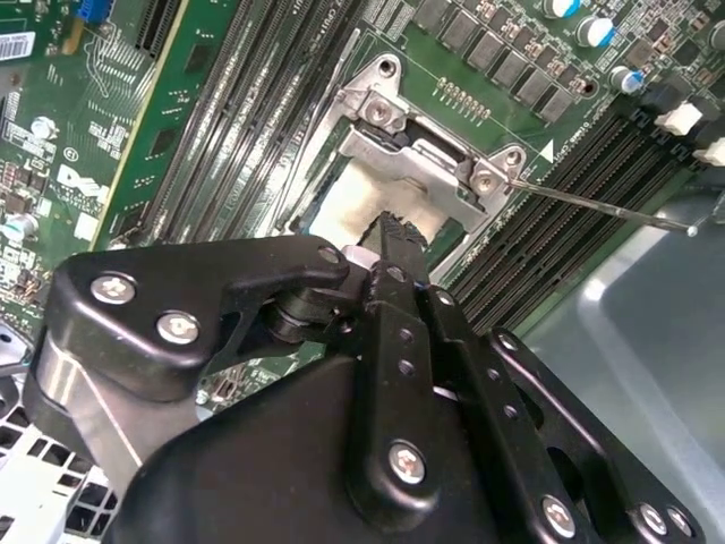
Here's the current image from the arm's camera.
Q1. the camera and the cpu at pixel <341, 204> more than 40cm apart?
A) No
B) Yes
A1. A)

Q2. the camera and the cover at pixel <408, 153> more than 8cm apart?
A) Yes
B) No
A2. A)

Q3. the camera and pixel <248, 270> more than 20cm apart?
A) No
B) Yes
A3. A)

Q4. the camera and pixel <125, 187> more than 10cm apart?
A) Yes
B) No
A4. A)

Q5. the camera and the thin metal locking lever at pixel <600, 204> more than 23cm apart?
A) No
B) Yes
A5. A)

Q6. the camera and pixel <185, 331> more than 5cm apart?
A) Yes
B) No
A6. A)

